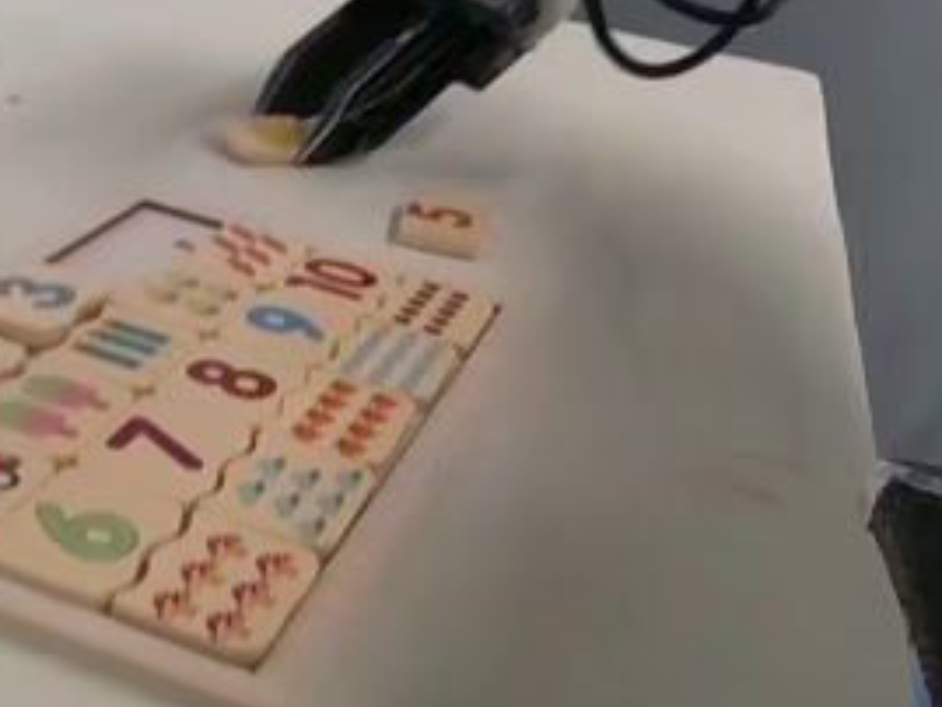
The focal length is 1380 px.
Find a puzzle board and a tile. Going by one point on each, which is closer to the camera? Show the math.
Puzzle board: at (162, 411), depth ≈ 30.0 cm
Tile: at (225, 586), depth ≈ 24.8 cm
Comparison: 24.8 < 30.0
Answer: tile
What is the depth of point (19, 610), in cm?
23.5
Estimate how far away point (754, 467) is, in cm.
33.0
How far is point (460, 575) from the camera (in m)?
0.268
